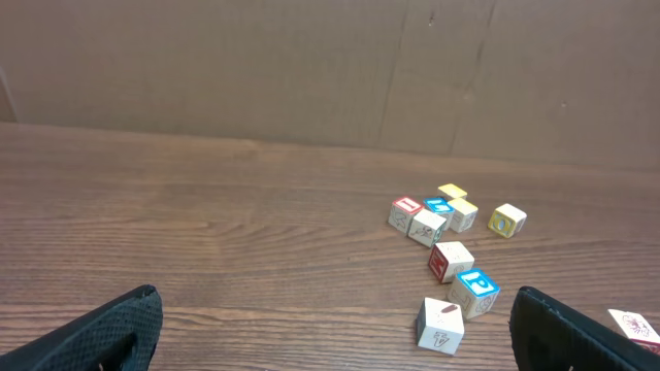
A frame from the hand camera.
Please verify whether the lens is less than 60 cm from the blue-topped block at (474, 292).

Yes

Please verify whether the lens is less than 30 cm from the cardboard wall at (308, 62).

No

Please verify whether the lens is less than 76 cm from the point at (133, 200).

Yes

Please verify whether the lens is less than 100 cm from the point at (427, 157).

Yes

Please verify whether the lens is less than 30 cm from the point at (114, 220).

No

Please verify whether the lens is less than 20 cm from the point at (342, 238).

No

